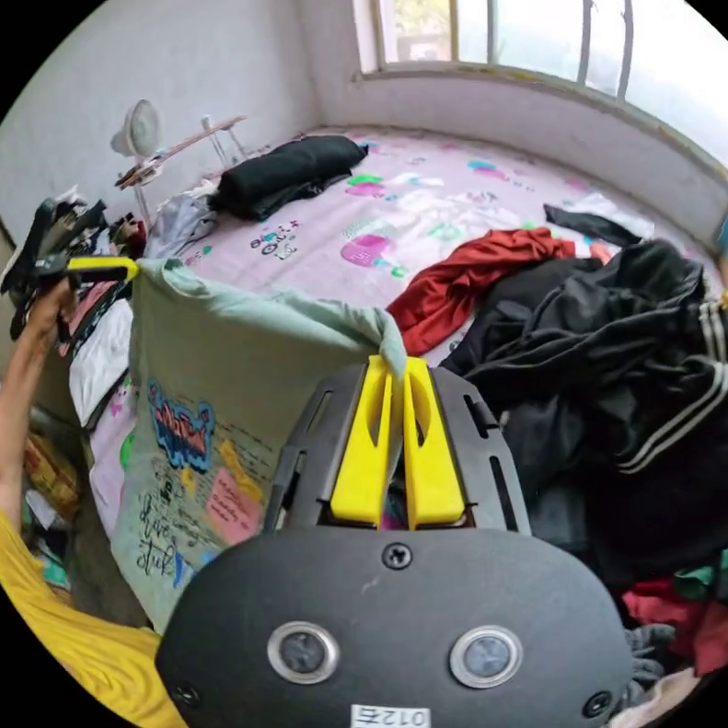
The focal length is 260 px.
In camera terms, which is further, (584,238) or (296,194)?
(296,194)

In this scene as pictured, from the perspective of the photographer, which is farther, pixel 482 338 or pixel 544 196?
pixel 544 196

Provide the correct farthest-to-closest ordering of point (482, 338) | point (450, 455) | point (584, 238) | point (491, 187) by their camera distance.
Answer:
1. point (491, 187)
2. point (584, 238)
3. point (482, 338)
4. point (450, 455)

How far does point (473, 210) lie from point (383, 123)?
1.86 metres

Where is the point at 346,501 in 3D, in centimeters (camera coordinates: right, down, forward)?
(-0.5, 3.6, 6.3)

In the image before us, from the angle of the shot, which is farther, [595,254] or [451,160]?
[451,160]

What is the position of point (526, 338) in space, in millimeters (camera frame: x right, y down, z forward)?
(258, -40, 354)

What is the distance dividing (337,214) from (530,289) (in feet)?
2.59

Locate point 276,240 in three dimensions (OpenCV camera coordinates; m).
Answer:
(-0.348, -0.472, 0.904)

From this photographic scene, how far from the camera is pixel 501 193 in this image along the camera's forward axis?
87.8cm

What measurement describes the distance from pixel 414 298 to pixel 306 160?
1024mm

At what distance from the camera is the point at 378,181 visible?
1.06 m

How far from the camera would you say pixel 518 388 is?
1.099 ft

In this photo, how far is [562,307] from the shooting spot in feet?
1.21

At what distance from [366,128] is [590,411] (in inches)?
108.03

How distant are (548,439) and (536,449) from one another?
2.2 cm

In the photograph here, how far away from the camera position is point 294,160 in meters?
0.98

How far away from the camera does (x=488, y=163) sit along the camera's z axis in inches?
42.62

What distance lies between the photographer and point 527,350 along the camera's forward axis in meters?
0.35

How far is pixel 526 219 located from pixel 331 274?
30.37 inches

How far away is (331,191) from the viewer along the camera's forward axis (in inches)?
41.84

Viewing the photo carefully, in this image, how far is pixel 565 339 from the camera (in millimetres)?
304

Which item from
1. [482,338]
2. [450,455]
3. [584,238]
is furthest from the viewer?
[584,238]
